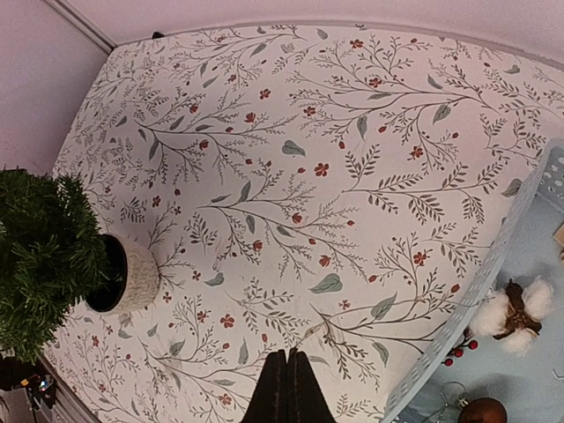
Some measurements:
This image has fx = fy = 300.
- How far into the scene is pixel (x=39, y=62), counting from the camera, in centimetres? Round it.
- 48 cm
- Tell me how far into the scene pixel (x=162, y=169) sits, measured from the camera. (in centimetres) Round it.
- 41 cm
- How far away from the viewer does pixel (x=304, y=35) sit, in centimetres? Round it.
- 39 cm
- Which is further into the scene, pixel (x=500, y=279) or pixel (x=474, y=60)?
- pixel (x=474, y=60)
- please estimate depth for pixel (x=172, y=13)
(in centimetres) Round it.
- 48 cm
